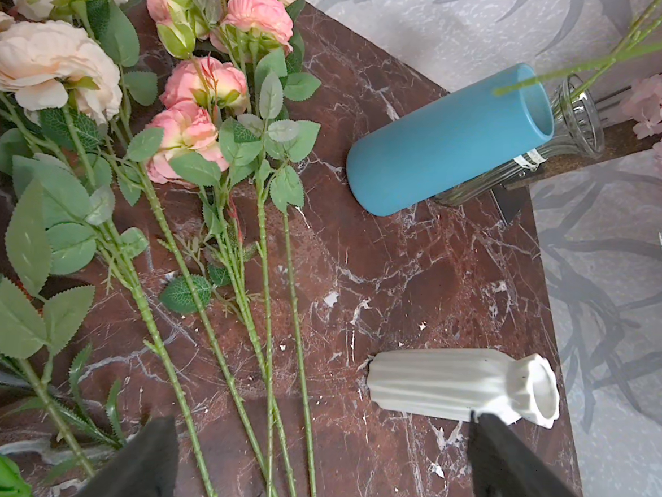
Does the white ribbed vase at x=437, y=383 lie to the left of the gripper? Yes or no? No
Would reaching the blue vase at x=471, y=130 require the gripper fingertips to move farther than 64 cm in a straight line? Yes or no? No
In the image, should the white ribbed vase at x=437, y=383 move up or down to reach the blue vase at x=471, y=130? Up
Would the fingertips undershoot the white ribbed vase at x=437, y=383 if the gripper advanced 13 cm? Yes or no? Yes
